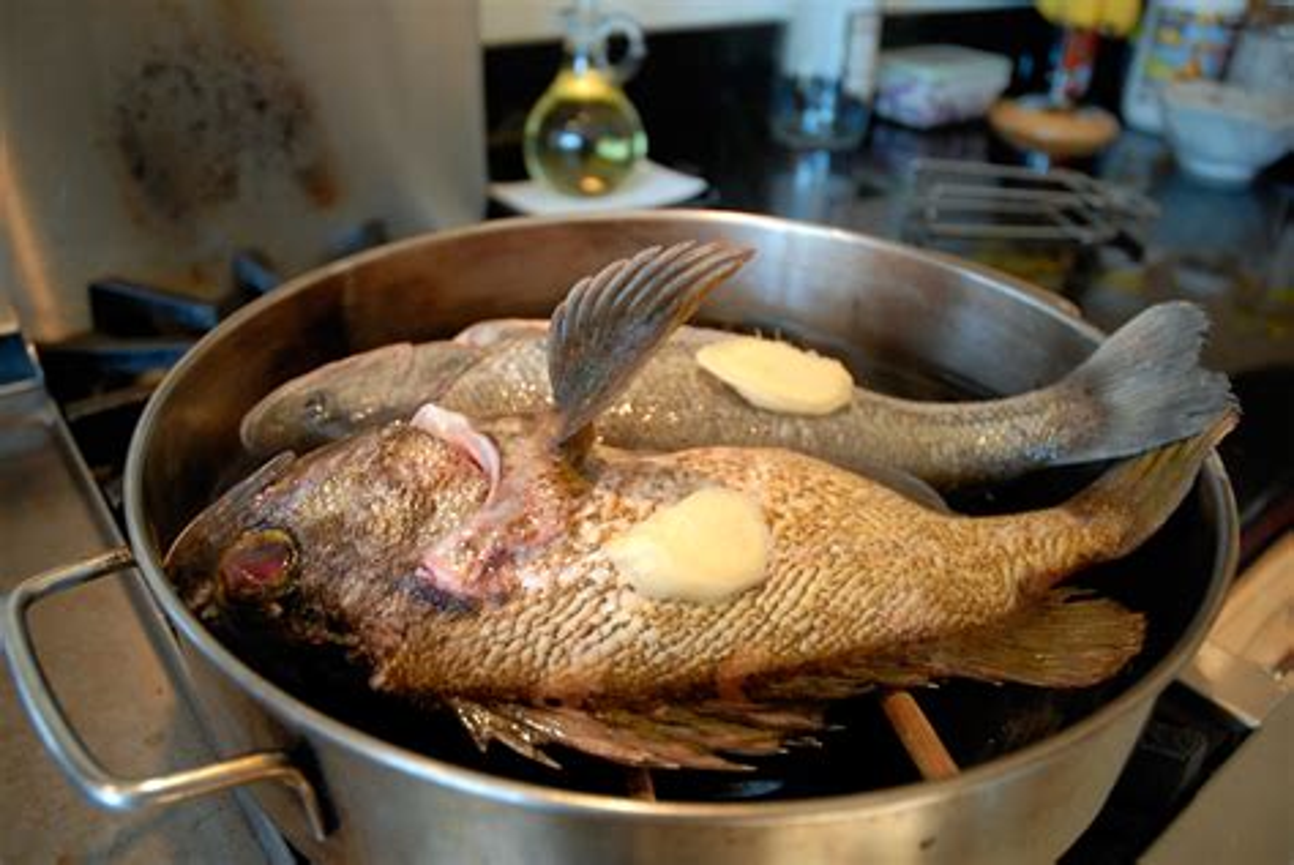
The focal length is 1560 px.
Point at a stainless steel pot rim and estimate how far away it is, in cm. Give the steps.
Position in the image: (601, 800)
Edge pixels: (135, 547), (1199, 637)
Size in pixels = √((1199 − 135)² + (637 − 547)²) = 1068 px
True size ≈ 34.0 cm
Depth = focal length × true size ÷ size in pixels = 1560 × 34.0 ÷ 1068 = 49.7 cm
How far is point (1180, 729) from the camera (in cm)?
66.4
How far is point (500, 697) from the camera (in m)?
0.597
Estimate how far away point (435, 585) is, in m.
0.596
